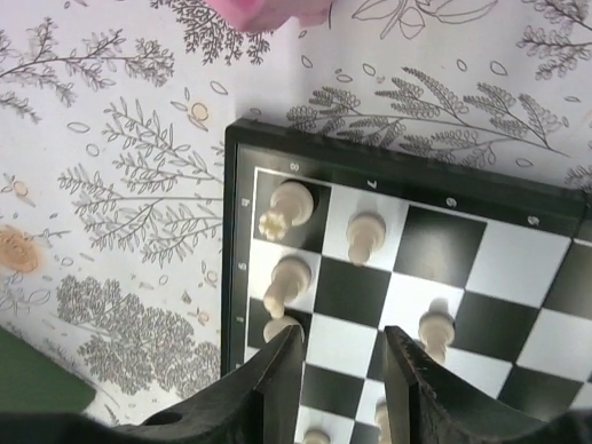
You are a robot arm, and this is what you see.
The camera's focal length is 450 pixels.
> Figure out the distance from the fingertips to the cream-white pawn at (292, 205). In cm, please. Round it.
Approximately 6 centimetres
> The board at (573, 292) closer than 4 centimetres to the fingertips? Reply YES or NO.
NO
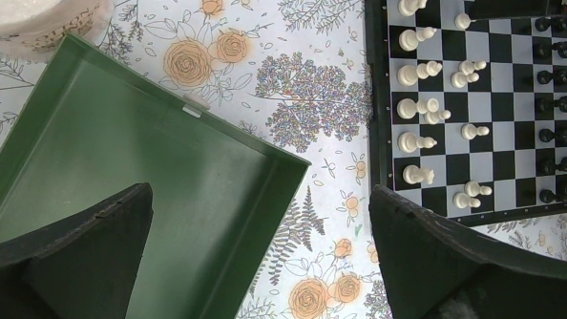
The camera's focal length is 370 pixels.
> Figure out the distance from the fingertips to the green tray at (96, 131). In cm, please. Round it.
Approximately 19 centimetres
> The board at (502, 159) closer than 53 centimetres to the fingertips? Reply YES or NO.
YES
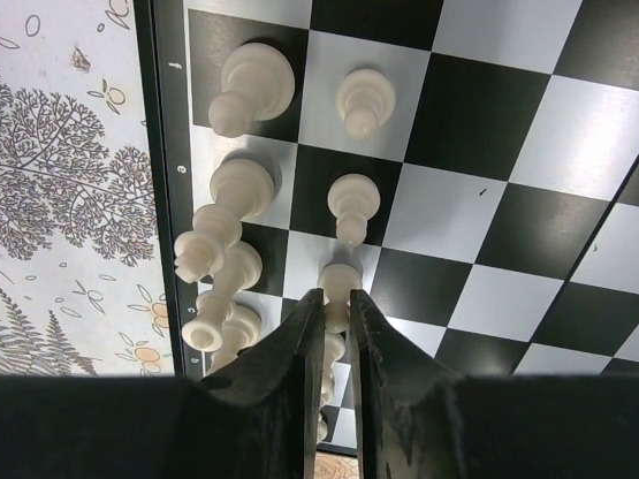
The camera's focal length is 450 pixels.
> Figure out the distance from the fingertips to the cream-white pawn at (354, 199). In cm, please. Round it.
Approximately 4 centimetres
